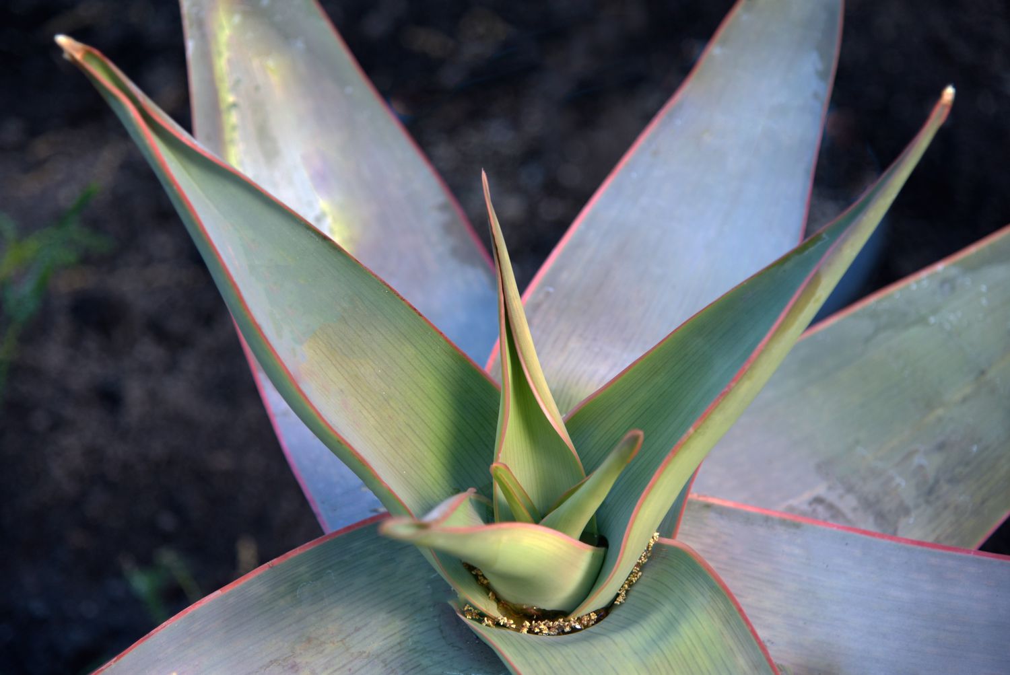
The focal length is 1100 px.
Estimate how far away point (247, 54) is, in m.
0.654
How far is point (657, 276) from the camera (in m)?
0.621
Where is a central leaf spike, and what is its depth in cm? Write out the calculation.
Pixel: (524, 404)
Endpoints: (482, 171), (543, 511)
Span in the image = √((543 − 482)² + (511 − 171)²) = 345 px
Real span ≈ 14.9 cm
Depth = focal length × real span / span in the image = 1100 × 14.9 / 345 = 47.5 cm
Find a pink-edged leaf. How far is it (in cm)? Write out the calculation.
Pixel: (323, 327)
Endpoints: (64, 36), (493, 614)
Span in the image = √((493 − 64)² + (614 − 36)²) = 720 px
Real span ≈ 32.1 cm
Depth = focal length × real span / span in the image = 1100 × 32.1 / 720 = 49.0 cm
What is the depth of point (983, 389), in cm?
62.6
